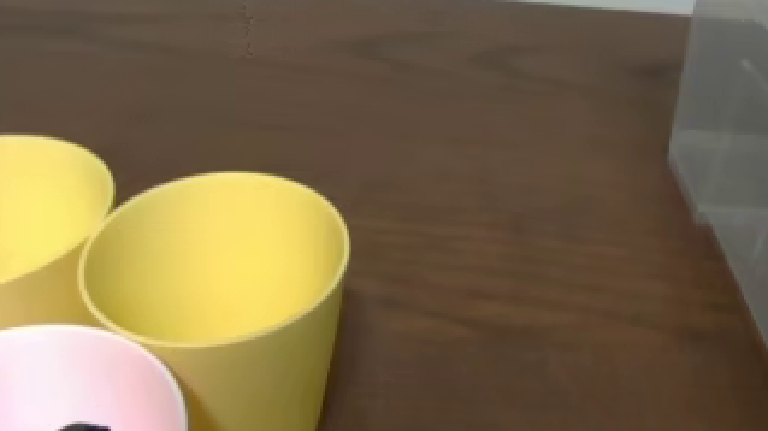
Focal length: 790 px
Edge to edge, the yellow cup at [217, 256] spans 6 centimeters.
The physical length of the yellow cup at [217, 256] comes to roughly 10 centimeters.
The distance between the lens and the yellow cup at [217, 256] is 27 centimeters.
